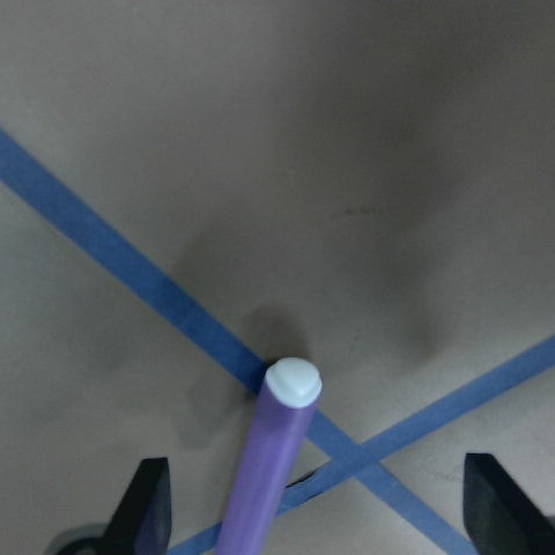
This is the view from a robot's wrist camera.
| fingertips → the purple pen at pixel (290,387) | 4 centimetres |
